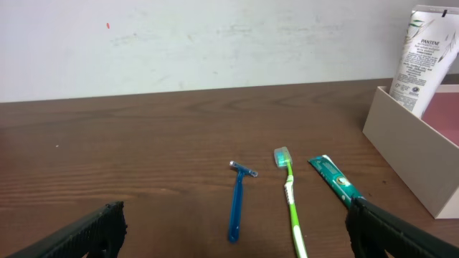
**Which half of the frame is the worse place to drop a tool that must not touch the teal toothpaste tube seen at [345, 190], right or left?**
Right

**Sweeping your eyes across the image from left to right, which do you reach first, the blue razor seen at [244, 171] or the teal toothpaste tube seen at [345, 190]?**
The blue razor

